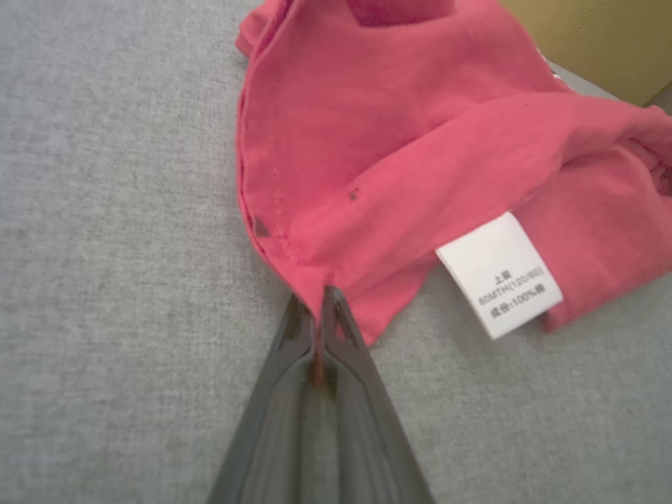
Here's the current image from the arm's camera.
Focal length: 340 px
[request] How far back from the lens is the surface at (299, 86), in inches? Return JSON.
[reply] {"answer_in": 4.2}
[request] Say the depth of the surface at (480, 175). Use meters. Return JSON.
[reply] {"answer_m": 0.114}
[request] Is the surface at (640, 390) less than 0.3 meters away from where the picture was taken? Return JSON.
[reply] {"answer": true}
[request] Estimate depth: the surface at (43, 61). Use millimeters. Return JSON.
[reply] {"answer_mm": 104}
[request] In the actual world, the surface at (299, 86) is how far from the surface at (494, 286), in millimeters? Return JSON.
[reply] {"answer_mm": 86}
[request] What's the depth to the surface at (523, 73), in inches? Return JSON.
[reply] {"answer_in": 6.3}
